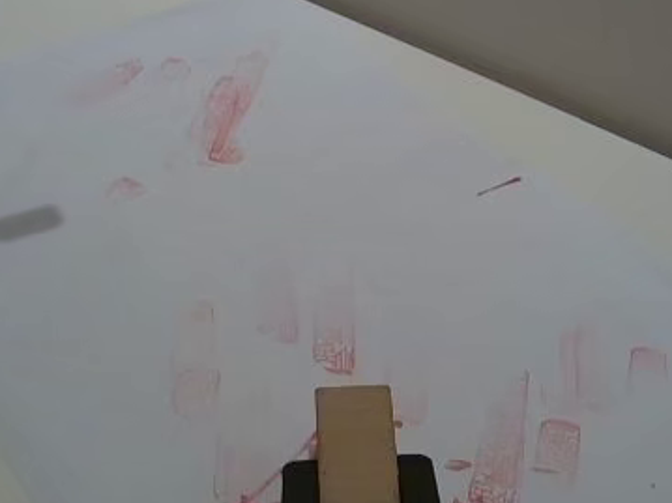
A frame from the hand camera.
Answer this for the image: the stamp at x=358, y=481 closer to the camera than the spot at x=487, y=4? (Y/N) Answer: Y.
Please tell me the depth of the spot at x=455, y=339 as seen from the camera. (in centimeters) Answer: 23
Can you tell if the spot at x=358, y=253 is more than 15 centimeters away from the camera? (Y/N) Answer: Y.
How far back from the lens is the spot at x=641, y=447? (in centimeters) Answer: 22
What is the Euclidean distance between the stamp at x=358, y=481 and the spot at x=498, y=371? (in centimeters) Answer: 9
